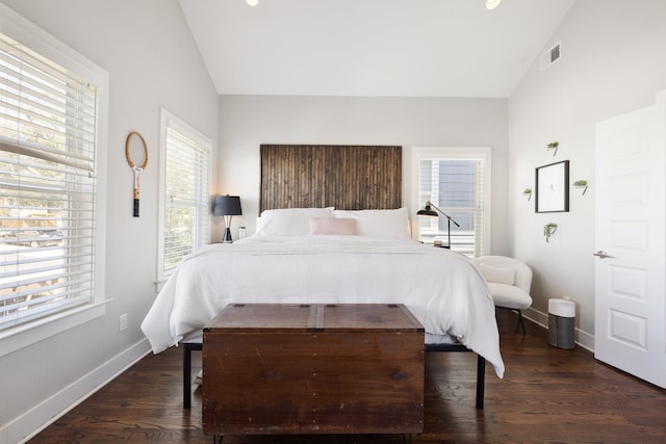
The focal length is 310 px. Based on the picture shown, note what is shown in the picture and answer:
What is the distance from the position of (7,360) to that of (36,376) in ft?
0.68

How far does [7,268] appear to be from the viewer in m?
1.51

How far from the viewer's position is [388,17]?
318cm

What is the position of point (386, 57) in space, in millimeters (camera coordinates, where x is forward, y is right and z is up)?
(3602, 632, 1940)

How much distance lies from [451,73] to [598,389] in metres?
3.46

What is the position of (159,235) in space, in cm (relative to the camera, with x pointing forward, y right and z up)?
(277, -157, -12)

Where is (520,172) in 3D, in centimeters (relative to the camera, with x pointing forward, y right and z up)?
(384, 236, 63)

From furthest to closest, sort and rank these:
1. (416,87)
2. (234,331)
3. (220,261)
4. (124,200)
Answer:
(416,87)
(124,200)
(220,261)
(234,331)

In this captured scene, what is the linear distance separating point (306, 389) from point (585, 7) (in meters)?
3.99

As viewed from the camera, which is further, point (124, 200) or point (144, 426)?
point (124, 200)

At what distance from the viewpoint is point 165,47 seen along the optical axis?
285 cm

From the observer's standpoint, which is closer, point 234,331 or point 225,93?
point 234,331

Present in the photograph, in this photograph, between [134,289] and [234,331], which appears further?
[134,289]

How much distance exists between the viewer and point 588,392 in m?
2.00

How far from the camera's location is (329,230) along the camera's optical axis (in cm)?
346

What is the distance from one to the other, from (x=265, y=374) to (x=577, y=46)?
3.91 metres

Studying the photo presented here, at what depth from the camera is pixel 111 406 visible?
1.81 metres

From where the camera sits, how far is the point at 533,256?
3.57m

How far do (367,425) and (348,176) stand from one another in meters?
3.12

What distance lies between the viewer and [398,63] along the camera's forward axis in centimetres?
367

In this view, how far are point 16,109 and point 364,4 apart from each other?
295 centimetres

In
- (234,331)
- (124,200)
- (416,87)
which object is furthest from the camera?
(416,87)

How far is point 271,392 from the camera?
140 centimetres
